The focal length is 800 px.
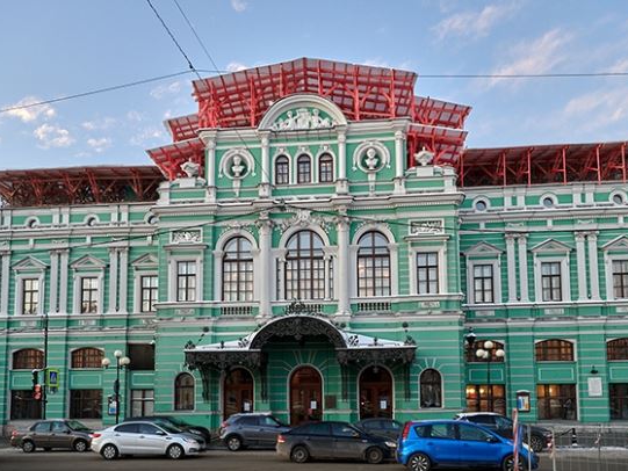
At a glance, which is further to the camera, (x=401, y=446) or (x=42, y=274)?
(x=42, y=274)

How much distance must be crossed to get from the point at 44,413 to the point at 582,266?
28282mm

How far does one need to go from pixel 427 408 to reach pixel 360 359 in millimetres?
3937

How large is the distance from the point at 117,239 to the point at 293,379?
13504 millimetres

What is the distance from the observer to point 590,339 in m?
40.3

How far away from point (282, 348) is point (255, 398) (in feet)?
8.79

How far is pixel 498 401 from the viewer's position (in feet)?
134

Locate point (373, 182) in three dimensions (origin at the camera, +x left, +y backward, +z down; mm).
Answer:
(-2918, -39623, -2603)

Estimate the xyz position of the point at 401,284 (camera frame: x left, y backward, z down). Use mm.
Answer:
(-4145, -38265, 2348)

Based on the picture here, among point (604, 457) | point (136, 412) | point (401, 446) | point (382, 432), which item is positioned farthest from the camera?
point (136, 412)

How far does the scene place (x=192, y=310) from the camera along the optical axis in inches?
1554

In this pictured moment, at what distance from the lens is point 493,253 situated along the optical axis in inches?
1655

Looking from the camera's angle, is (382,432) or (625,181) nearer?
(382,432)

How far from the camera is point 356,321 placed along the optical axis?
38322 mm

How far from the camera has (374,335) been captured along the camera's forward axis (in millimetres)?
38124

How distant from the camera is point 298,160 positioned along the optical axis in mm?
40544

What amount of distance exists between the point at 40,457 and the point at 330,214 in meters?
17.1

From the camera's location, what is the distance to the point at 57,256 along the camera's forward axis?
45274 mm

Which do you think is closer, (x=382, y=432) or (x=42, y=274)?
(x=382, y=432)

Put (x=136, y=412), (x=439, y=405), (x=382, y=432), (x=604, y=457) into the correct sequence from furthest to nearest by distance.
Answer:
(x=136, y=412)
(x=439, y=405)
(x=382, y=432)
(x=604, y=457)

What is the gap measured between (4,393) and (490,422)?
2777cm

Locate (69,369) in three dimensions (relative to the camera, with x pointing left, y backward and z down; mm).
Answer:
(13494, -44513, 7387)

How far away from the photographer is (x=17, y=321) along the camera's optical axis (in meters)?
45.2
